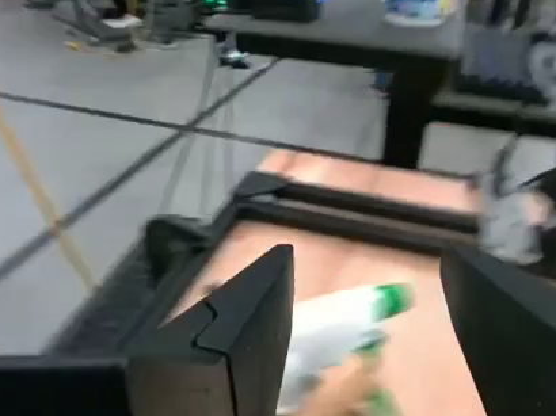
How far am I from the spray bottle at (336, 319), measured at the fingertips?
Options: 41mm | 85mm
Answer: 85mm
